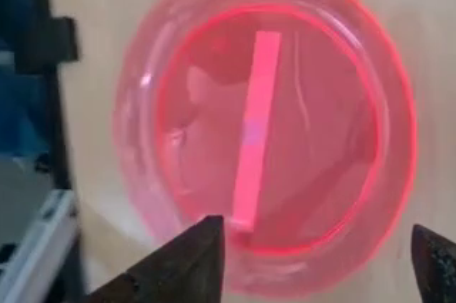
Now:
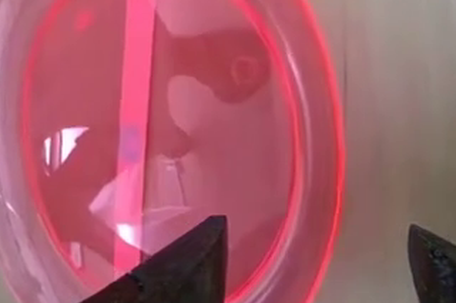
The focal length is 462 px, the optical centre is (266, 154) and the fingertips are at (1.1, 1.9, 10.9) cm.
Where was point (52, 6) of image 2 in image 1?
[191, 34]
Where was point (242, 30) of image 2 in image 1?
[346, 67]
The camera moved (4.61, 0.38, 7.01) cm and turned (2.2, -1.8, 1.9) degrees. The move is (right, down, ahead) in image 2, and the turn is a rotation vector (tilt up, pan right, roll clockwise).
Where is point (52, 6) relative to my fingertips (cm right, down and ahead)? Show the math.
In image 1: (191, 34)
Lens distortion: small
Corrected for the turn = (191, 34) rotated by (-2.2, 1.8, -1.9) degrees = (203, 56)
Parallax in x = 203 - 52 = 151 px
Pixels from centre = 203 - 266 = -63 px
Depth = (focal length * move right - pixels from centre * move ahead) / parallax = (462 * 4.61 - (-63) * 7.01) / 151 = (2129.82 - (-441.63)) / 151 = 2571.45 / 151 = 17.0 cm
Right of the camera = (x - centre x) * depth / focal length = (52 - 266) * 17.0 / 462 = -7.9 cm
Down from the camera = (y - centre y) * depth / focal length = (6 - 154) * 17.0 / 462 = -5.4 cm
Offset = (right, down, depth) - fingertips = (-7.9, -5.4, 17.0) - (1.1, 1.9, 10.9) = (-9.0, -7.3, 6.1) cm
Would closing now pinch that exact spot? no
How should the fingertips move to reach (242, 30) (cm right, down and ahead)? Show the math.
In image 1: (346, 67)
Lens distortion: small
Corrected for the turn = (346, 67) rotated by (-2.2, 1.8, -1.9) degrees = (358, 82)
Parallax in x = 358 - 242 = 116 px
Pixels from centre = 358 - 266 = 92 px
Depth = (focal length * move right - pixels from centre * move ahead) / parallax = (462 * 4.61 - 92 * 7.01) / 116 = (2129.82 - 644.92) / 116 = 1484.9 / 116 = 12.8 cm
Right of the camera = (x - centre x) * depth / focal length = (242 - 266) * 12.8 / 462 = -0.7 cm
Down from the camera = (y - centre y) * depth / focal length = (30 - 154) * 12.8 / 462 = -3.4 cm
Offset = (right, down, depth) - fingertips = (-0.7, -3.4, 12.8) - (1.1, 1.9, 10.9) = (-1.8, -5.3, 1.9) cm
Would closing now pinch that exact spot? no
